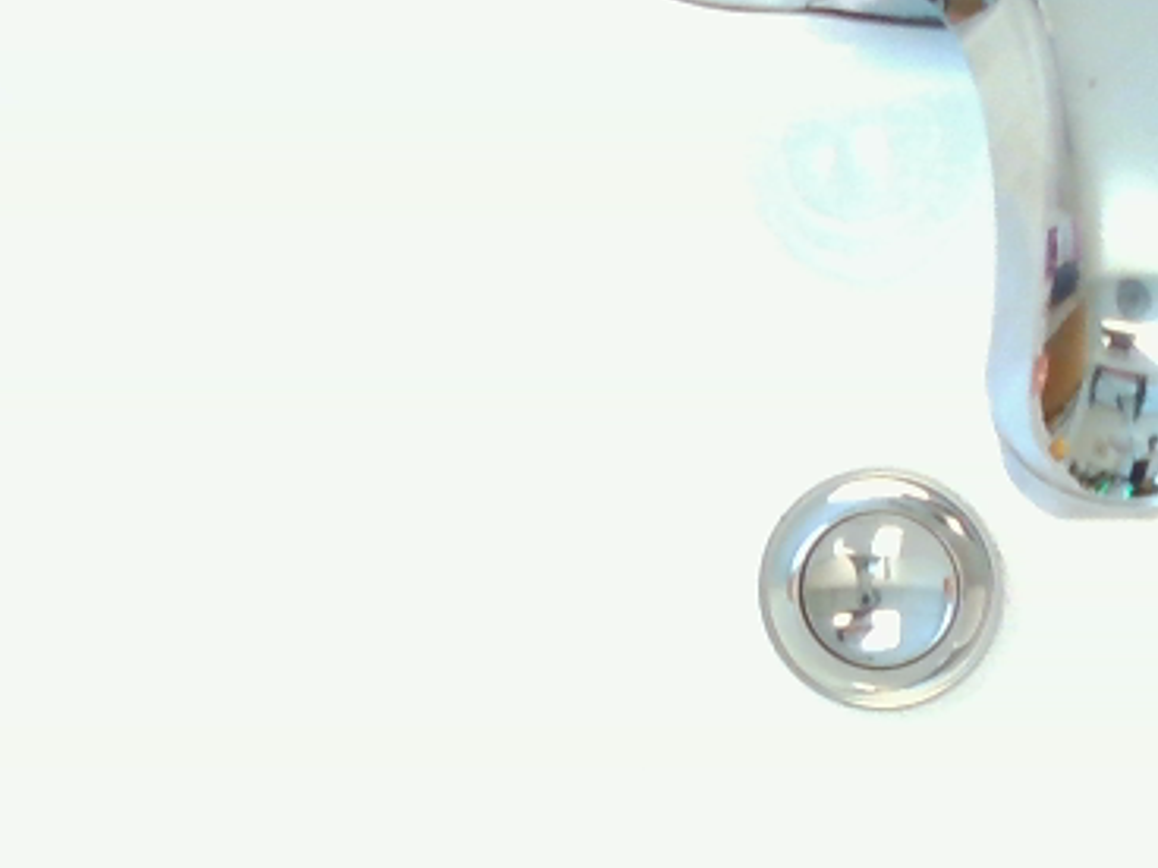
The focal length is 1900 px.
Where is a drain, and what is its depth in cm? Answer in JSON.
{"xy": [882, 589], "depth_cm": 47.7}
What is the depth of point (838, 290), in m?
0.49
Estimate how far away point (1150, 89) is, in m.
0.43
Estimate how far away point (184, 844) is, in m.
0.49
